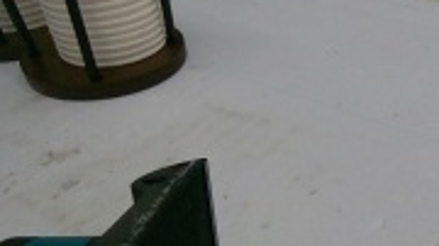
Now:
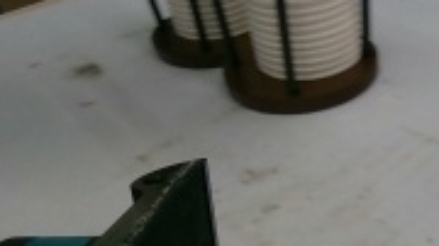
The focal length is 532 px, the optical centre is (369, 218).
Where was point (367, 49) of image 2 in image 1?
[170, 37]
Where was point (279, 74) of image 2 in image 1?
[79, 61]
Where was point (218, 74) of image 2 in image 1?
[14, 66]
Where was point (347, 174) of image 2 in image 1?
[150, 148]
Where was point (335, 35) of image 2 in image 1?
[133, 21]
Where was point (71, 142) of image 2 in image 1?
out of view
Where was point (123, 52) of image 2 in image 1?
out of view
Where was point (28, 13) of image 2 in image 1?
out of view
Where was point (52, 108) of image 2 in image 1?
out of view
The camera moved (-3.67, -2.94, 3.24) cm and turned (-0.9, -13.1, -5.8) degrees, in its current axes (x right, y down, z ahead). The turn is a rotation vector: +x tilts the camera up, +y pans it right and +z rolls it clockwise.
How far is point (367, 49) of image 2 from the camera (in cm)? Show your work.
In image 1: (170, 37)
Lens distortion: small
Corrected for the turn = (170, 37) rotated by (0.9, 13.1, 5.8) degrees = (317, 25)
Disparity in x = 317 - 367 = -50 px
Pixels from centre = 317 - 369 = -52 px
Depth = (focal length * move right - pixels from centre * move ahead) / disparity = (532 * (-3.67) - (-52) * 3.24) / (-50) = (-1952.44 - (-168.48)) / (-50) = -1783.96 / (-50) = 35.7 cm
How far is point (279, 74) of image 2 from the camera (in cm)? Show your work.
In image 1: (79, 61)
Lens distortion: small
Corrected for the turn = (79, 61) rotated by (0.9, 13.1, 5.8) degrees = (236, 45)
Disparity in x = 236 - 279 = -43 px
Pixels from centre = 236 - 369 = -133 px
Depth = (focal length * move right - pixels from centre * move ahead) / disparity = (532 * (-3.67) - (-133) * 3.24) / (-43) = (-1952.44 - (-430.92)) / (-43) = -1521.52 / (-43) = 35.4 cm
